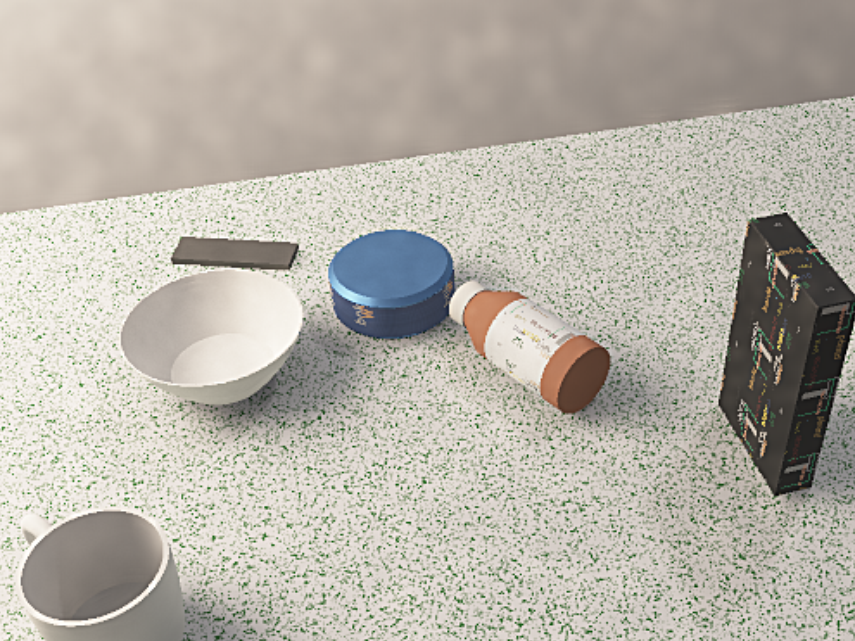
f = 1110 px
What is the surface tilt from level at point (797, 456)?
90°
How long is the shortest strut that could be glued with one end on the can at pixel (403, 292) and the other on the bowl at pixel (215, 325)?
1.2 in
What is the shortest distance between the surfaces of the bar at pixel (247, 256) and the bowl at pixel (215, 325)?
2.5 in
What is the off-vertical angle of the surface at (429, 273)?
89°
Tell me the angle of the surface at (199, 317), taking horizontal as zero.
54°
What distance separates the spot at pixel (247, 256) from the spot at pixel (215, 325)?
3.3 in
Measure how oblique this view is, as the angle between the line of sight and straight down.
50°
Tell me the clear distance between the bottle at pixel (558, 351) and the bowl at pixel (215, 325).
3.7 in
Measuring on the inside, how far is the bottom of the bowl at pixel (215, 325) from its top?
1.4 in
